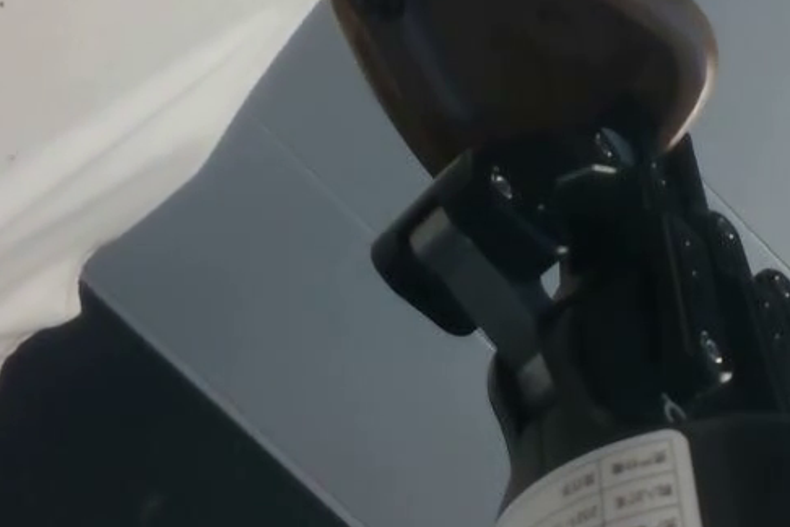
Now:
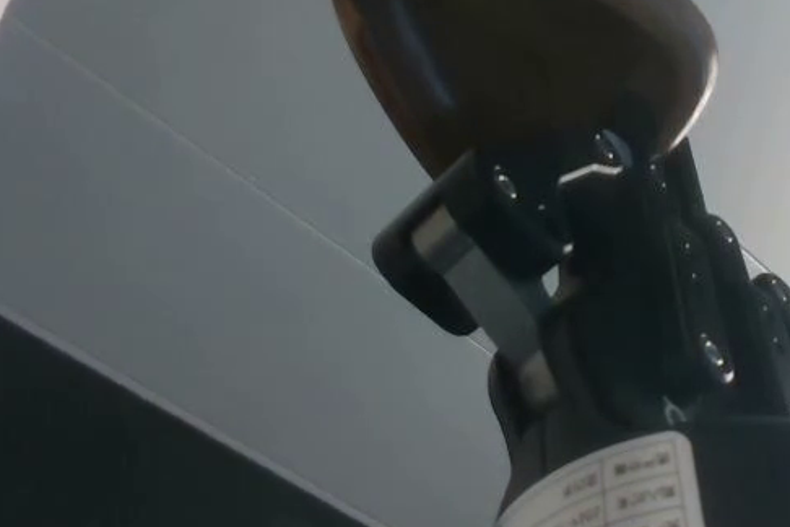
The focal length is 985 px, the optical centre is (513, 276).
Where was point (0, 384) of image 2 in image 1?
[198, 465]
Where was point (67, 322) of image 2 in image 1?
[268, 416]
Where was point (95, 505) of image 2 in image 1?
out of view
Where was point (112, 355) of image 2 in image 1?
[302, 454]
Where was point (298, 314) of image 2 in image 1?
[477, 443]
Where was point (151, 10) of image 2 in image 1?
[388, 138]
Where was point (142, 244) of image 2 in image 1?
[345, 352]
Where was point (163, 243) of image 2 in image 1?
[364, 354]
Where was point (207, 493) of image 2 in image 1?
out of view
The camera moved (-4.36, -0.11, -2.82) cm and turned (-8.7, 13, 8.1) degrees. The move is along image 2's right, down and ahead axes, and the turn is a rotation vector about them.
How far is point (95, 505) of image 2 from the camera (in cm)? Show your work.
Match in image 1: out of view, so can't triangulate
Depth ≈ 141.6 cm
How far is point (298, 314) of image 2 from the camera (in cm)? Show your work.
Match in image 1: (477, 443)
Lens distortion: small
Without the rotation = (477, 443) rotated by (8.7, -13, -8.1) degrees = (264, 314)
Shift in x = 264 - 298 = -34 px
Pixels from centre = 264 - 513 = -249 px
Depth = (focal length · move right - pixels from centre · move ahead) / shift = (985 · (-4.36) - (-249) · (-2.82)) / (-34) = (-4294.6 - 702.18) / (-34) = -4996.78 / (-34) = 147.0 cm
